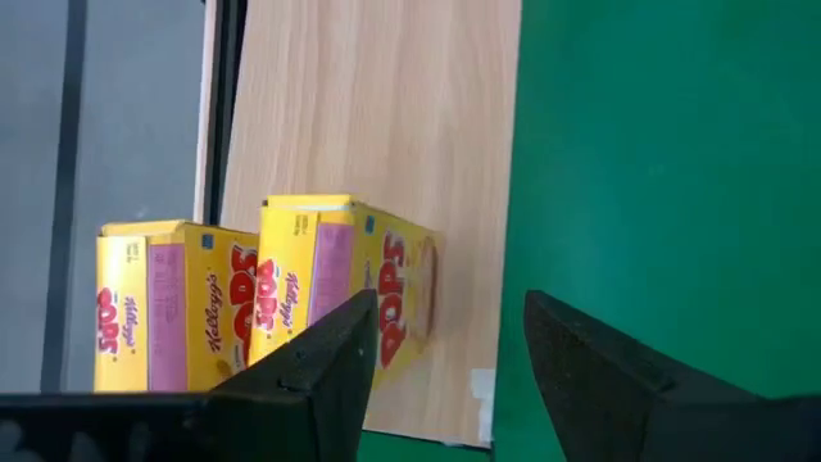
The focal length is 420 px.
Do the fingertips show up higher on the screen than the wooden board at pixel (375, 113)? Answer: no
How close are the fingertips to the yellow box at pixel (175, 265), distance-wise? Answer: 4 inches
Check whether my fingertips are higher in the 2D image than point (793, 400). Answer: yes
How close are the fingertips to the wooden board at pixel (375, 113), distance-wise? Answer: 8 inches
